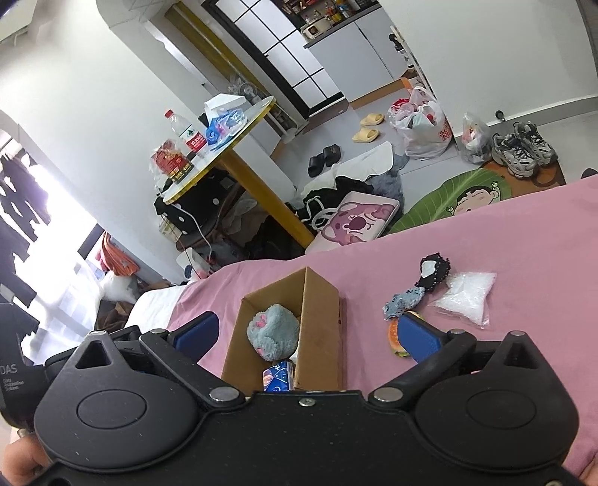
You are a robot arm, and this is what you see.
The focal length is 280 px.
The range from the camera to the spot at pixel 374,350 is 13.4 inches.
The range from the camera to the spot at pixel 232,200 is 57.3 inches.
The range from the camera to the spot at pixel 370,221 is 42.0 inches.
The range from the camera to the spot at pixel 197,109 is 52.0 inches.
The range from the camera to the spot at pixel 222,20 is 81.6 inches.
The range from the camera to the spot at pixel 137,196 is 52.5 inches.
